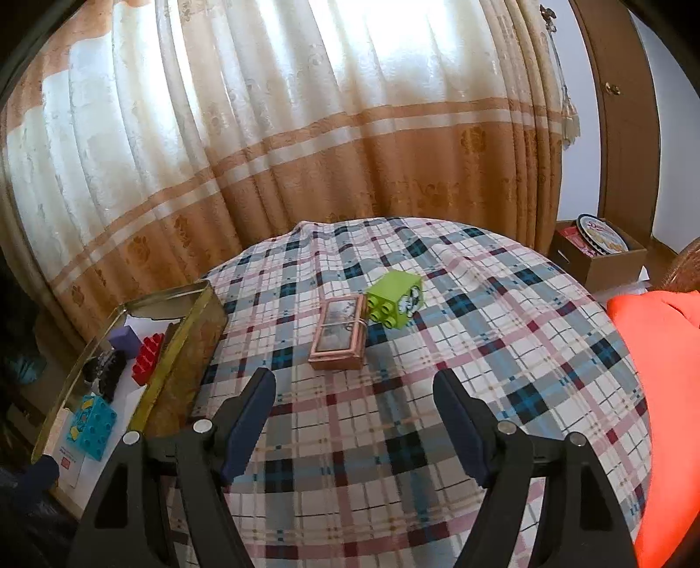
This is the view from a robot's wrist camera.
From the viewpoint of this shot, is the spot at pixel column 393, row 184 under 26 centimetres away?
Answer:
Nope
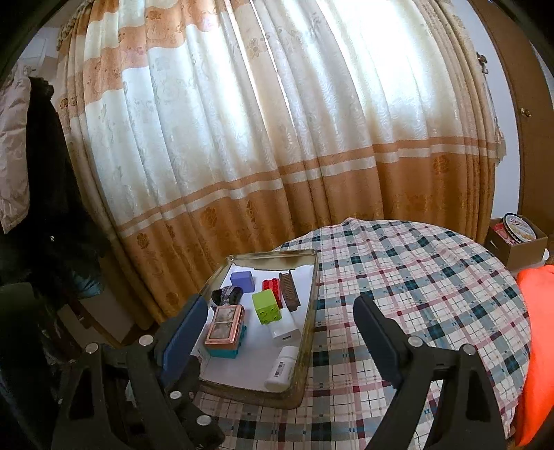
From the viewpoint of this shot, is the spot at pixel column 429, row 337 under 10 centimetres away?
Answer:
Nope
